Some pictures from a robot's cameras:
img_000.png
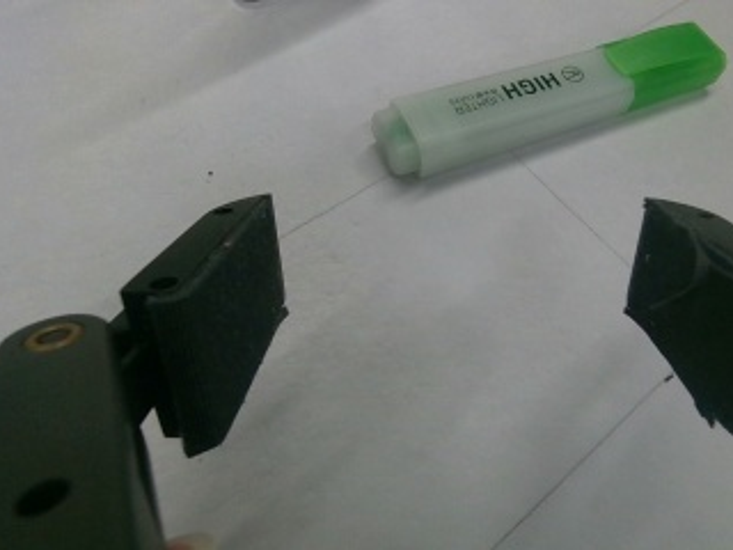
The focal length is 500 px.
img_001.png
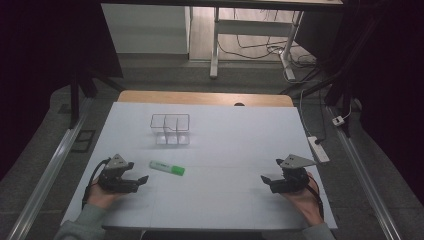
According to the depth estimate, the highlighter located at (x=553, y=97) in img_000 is 15.2cm from the camera.
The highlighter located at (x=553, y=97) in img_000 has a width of 2.3cm.
